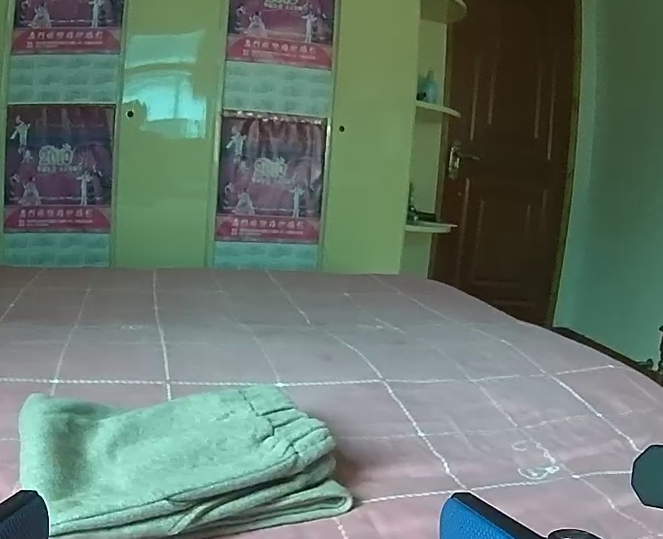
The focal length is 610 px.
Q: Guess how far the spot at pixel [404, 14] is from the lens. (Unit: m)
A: 2.35 m
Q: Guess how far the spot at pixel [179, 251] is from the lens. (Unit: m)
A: 2.27 m
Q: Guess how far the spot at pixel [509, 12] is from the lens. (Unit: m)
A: 2.86 m
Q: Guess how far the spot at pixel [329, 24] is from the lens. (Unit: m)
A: 2.27 m
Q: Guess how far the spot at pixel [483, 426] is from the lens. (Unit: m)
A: 0.81 m
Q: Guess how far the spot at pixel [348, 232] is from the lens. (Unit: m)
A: 2.46 m
